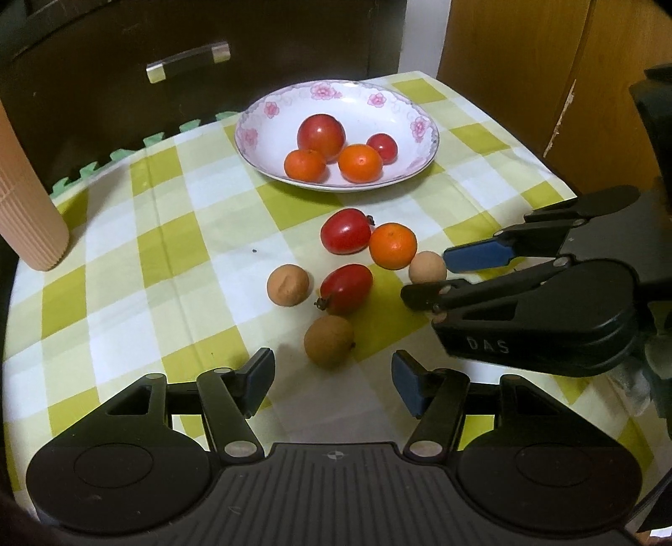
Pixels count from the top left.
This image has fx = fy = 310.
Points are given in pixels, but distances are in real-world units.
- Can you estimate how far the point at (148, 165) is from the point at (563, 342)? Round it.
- About 36cm.
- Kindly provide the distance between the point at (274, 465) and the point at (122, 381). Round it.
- About 17cm.
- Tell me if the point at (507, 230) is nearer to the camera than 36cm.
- Yes.
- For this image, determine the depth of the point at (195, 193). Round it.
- About 25cm.
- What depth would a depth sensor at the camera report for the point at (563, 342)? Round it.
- About 8cm.
